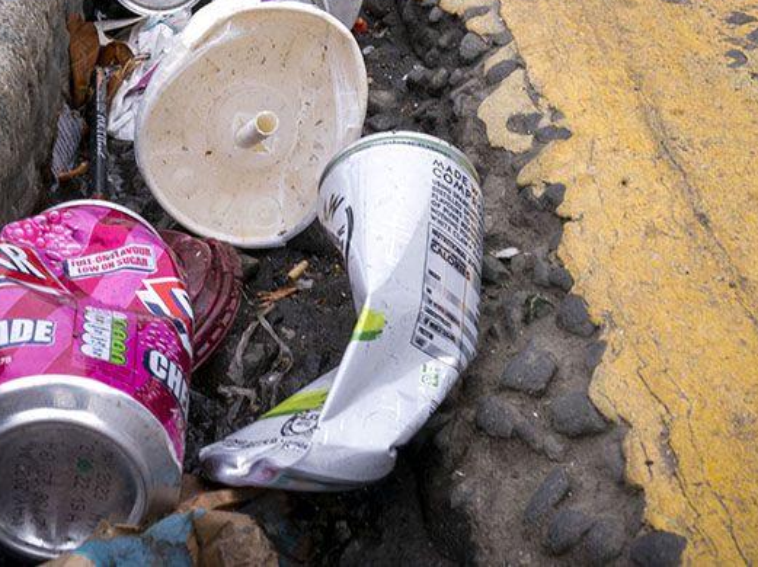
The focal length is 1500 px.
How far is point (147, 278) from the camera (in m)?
0.45
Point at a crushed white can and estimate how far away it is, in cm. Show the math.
Position in the image: (395, 327)
Edges: (310, 487), (450, 144)
Span in pixels = √((450 − 310)² + (487 − 144)²) = 370 px
Real span ≈ 11.0 cm
Distance from the camera = focal length × real span / span in pixels = 1500 × 11.0 / 370 = 44.6 cm
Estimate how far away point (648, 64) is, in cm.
54.6
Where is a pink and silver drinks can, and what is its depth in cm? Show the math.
Position in the image: (72, 381)
Edges: (40, 556), (104, 204)
Span in pixels = √((104 − 40)² + (556 − 204)²) = 358 px
Real span ≈ 9.7 cm
Distance from the camera = focal length × real span / span in pixels = 1500 × 9.7 / 358 = 40.6 cm
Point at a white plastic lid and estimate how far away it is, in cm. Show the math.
Position in the image: (249, 118)
Edges: (194, 231), (307, 5)
Span in pixels = √((307 − 194)² + (231 − 5)²) = 253 px
Real span ≈ 9.1 cm
Distance from the camera = focal length × real span / span in pixels = 1500 × 9.1 / 253 = 54.0 cm
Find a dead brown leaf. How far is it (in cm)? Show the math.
Position in the image: (82, 57)
Edges: (80, 106), (82, 18)
Span in pixels = √((82 − 80)² + (106 − 18)²) = 88 px
Real span ≈ 3.6 cm
Distance from the camera = focal length × real span / span in pixels = 1500 × 3.6 / 88 = 61.4 cm
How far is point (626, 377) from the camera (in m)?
0.44
